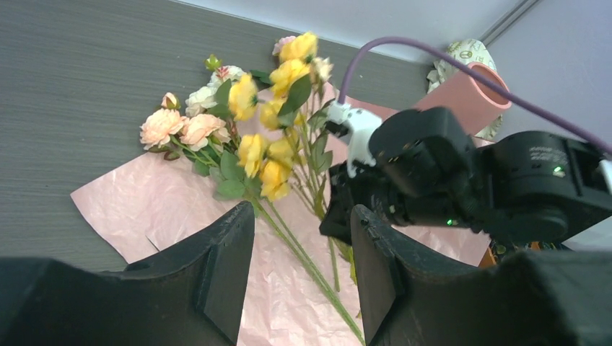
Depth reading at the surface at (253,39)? 0.692 m
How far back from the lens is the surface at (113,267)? 0.392 m
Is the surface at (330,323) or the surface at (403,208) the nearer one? the surface at (403,208)
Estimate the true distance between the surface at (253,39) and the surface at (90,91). 0.350 m
